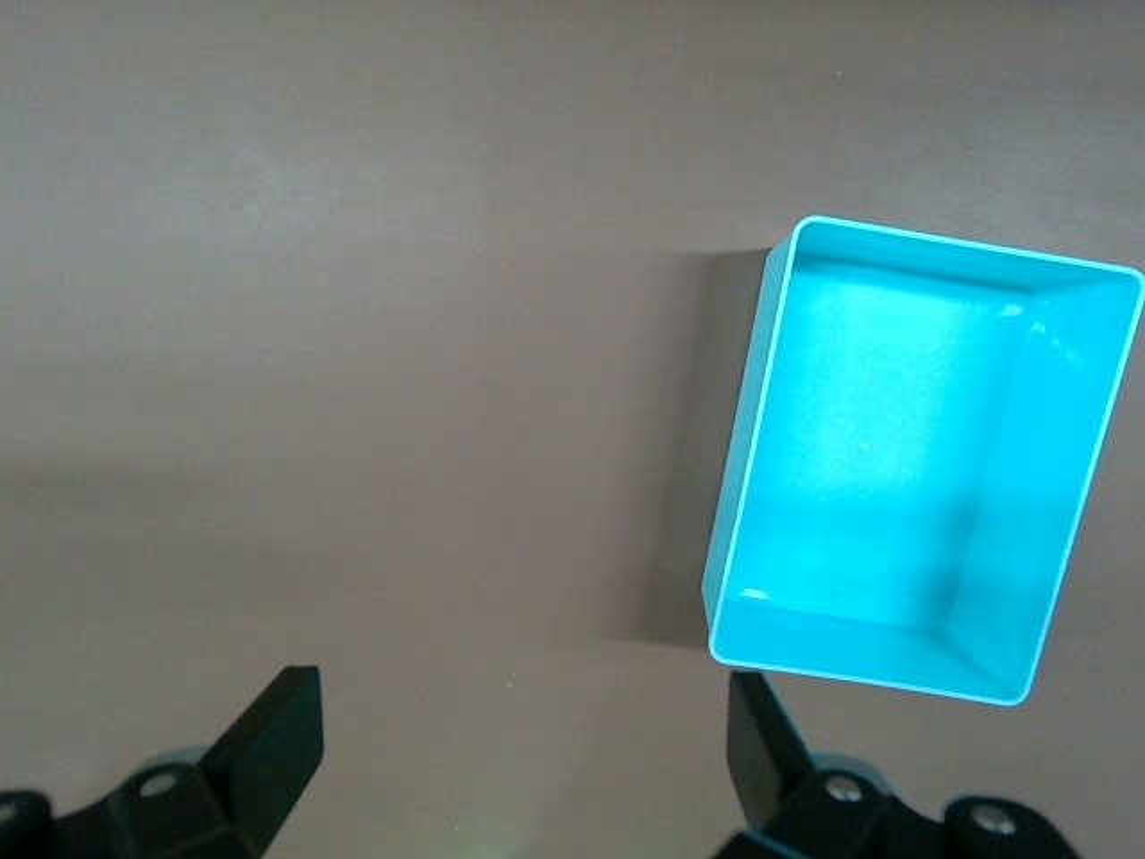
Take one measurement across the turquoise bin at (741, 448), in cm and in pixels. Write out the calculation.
Actual size ~ 31.7 cm
Edges: (875, 685), (962, 240)
Size in pixels = sqrt((962 - 875)**2 + (685 - 240)**2) = 453 px
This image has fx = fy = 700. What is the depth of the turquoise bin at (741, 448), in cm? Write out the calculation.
Distance = focal length * actual size / size in pixels = 700 * 31.7 / 453 = 49.0 cm
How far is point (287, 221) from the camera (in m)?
0.555
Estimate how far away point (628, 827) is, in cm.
63.9
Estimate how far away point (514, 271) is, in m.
0.559
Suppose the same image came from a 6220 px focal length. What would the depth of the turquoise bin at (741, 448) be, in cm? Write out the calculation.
Distance = focal length * actual size / size in pixels = 6220 * 31.7 / 453 = 435.3 cm
